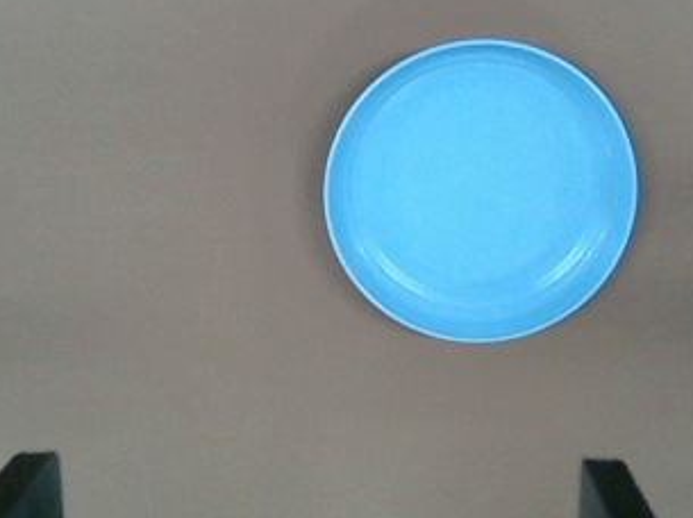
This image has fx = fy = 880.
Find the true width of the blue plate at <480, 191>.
Around 7.9 inches.
